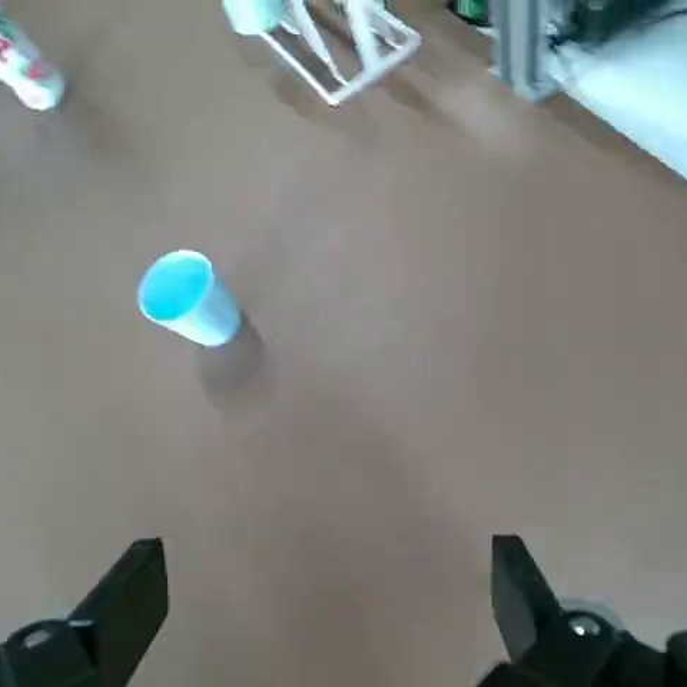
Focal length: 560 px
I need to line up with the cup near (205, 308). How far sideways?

0.140 m to the left.

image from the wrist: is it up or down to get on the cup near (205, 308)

Up.

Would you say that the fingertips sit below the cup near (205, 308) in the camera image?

Yes.

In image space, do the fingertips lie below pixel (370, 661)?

No.

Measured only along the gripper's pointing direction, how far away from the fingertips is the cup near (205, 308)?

0.365 m.

